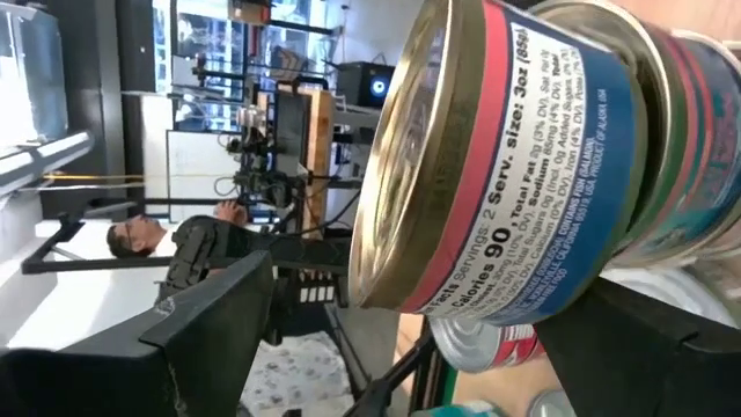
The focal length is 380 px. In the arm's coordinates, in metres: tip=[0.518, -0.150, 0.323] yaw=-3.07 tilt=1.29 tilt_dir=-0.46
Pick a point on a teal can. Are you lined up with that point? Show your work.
Teal can: pixel (695, 138)
Going straight down, the gripper lands at: (724, 267)
Offset right in the picture ≈ 0.044 m (measured parallel to the ground, though from here the point appears left of the landing spot)
Offset up in the picture ≈ 0.032 m
Picture right, in the arm's axes = (cos(yaw), sin(yaw)) = (cos(-3.07), sin(-3.07)) = (-0.997, -0.072)
Picture up, in the arm's axes = (-sin(yaw), cos(yaw)) = (0.072, -0.997)
Move = offset right * picture right + offset up * picture up = 0.044 * (-0.997, -0.072) + 0.032 * (0.072, -0.997) = (-0.042, -0.035) m
Goal = tip + move = (0.518, -0.150) + (-0.042, -0.035) = (0.476, -0.185) m
Distance to move = sqrt((-0.042)^2 + (-0.035)^2) = 0.055 m
Lined up (within 0.02 m)? 0.055 >= 0.02, so no
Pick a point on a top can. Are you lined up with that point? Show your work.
Top can: pixel (498, 162)
Going straight down, the gripper lands at: (724, 267)
Offset right in the picture ≈ 0.047 m (measured parallel to the ground, though from here the point appears left of the landing spot)
Offset up in the picture ≈ 0.019 m
Picture right, in the arm's axes = (cos(yaw), sin(yaw)) = (cos(-3.07), sin(-3.07)) = (-0.997, -0.072)
Picture up, in the arm's axes = (-sin(yaw), cos(yaw)) = (0.072, -0.997)
Move = offset right * picture right + offset up * picture up = 0.047 * (-0.997, -0.072) + 0.019 * (0.072, -0.997) = (-0.045, -0.022) m
Goal = tip + move = (0.518, -0.150) + (-0.045, -0.022) = (0.473, -0.172) m
Distance to move = sqrt((-0.045)^2 + (-0.022)^2) = 0.050 m
Lined up (within 0.02 m)? 0.050 >= 0.02, so no
